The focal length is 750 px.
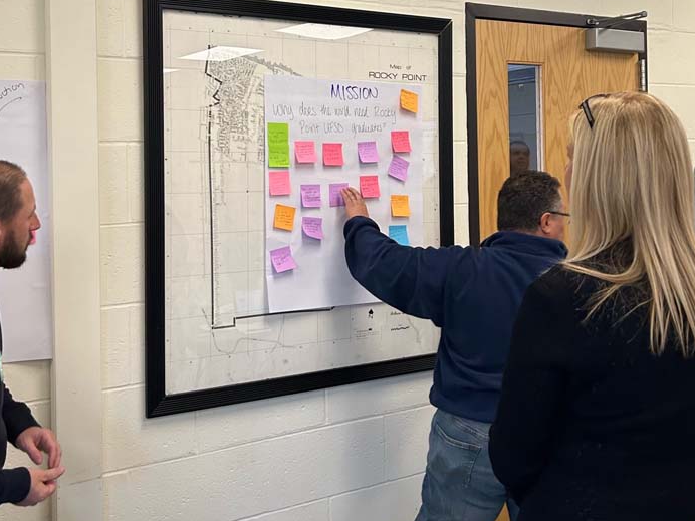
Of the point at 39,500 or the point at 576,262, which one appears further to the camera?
the point at 39,500

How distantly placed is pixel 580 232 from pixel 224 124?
1.08m

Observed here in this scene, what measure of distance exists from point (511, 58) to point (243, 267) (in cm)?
120

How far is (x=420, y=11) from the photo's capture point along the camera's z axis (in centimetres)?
233

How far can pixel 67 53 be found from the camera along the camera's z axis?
176cm

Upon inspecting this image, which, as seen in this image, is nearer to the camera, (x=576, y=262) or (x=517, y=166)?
(x=576, y=262)

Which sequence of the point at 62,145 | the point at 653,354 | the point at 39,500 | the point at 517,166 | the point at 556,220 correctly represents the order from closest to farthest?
1. the point at 653,354
2. the point at 39,500
3. the point at 62,145
4. the point at 556,220
5. the point at 517,166

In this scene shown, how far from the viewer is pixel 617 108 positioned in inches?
48.3

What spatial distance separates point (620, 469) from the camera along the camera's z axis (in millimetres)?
1183

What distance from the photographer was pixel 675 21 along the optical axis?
2922mm

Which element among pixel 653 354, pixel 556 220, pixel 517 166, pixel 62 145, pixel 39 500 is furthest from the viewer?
pixel 517 166

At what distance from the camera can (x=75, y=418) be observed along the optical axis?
5.95ft

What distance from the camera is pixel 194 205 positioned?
1.96 meters

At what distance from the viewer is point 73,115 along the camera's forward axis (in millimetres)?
1770

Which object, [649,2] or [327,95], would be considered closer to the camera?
[327,95]

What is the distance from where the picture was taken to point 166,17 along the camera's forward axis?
190cm

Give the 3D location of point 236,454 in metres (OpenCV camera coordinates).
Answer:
(-0.31, 0.53, 2.07)

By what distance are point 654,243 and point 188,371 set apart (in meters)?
1.24

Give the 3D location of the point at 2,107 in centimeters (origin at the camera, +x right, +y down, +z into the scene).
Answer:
(-80, -35, 173)

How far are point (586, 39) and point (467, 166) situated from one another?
0.71m

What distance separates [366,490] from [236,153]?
43.2 inches

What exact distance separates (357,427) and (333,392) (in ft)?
0.47

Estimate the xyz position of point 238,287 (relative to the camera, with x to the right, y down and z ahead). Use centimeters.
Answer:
(-30, 7, 204)
